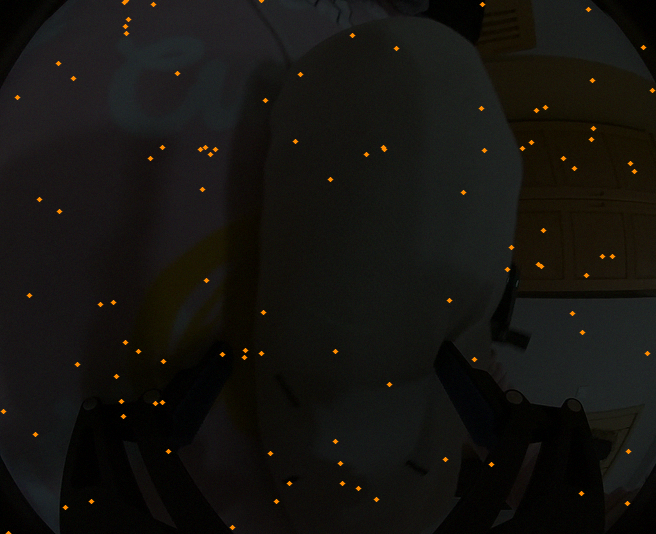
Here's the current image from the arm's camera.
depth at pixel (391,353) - 87 mm.
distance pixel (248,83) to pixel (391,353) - 133 mm.
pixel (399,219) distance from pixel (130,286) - 89 mm.
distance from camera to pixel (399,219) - 78 mm.
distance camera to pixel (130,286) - 63 mm.
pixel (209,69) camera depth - 75 mm.
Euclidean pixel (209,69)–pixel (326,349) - 125 mm.
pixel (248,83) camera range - 91 mm.
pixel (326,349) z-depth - 84 mm.
